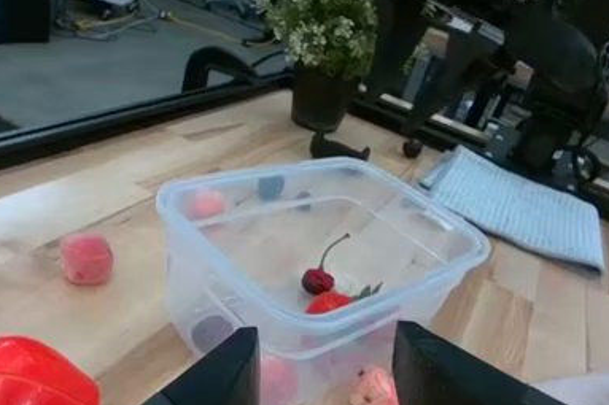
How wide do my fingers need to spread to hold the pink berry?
1.2 inches.
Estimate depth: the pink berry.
11.9 inches.
